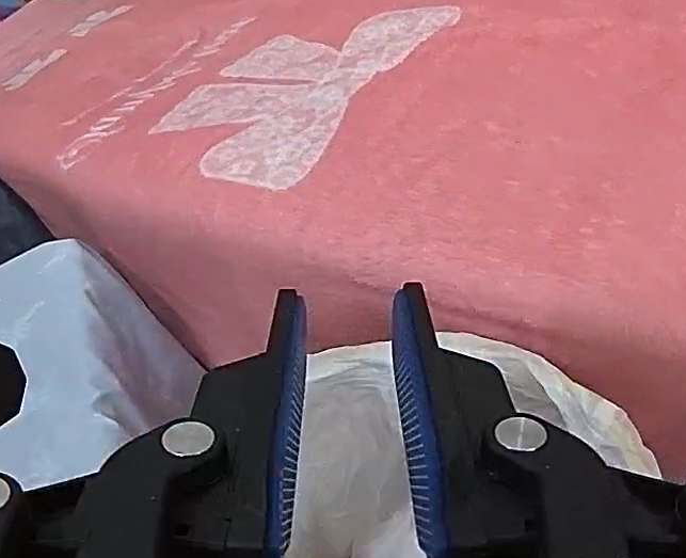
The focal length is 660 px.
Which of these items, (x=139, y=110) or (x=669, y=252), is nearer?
(x=669, y=252)

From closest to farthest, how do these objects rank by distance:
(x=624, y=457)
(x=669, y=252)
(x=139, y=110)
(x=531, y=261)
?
(x=624, y=457), (x=669, y=252), (x=531, y=261), (x=139, y=110)

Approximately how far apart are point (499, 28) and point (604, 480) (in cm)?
51.2

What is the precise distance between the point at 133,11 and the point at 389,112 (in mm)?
650

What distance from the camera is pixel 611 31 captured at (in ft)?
1.502

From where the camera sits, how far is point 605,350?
0.304 m

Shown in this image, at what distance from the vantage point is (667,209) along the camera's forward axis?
325 mm

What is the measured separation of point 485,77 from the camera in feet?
1.561

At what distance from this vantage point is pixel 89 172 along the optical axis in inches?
23.19

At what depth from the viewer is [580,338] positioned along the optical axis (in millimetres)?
310

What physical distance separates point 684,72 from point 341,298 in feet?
0.910

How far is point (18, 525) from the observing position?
0.224ft

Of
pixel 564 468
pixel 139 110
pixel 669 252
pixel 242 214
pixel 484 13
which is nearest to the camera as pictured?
pixel 564 468

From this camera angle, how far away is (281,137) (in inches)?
19.79

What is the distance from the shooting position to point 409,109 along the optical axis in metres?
0.480

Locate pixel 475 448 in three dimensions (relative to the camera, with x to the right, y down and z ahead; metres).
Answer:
(0.018, 0.023, 0.086)

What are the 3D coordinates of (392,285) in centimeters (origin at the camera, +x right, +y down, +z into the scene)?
(2.8, 0.4, 38.3)

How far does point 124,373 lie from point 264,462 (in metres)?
0.427

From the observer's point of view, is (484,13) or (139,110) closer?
(484,13)

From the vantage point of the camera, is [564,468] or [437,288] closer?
[564,468]

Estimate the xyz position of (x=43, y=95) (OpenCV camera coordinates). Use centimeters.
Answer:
(-40.0, -23.0, 79.0)

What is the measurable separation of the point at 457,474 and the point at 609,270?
0.262m

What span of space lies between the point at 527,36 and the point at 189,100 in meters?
0.327
